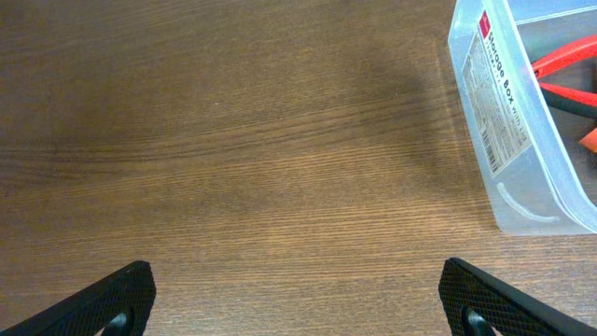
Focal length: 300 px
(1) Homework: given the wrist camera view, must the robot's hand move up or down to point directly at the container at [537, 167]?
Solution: up
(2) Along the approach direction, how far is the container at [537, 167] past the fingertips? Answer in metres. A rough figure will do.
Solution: 0.04
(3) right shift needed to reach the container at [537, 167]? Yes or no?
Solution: Yes.
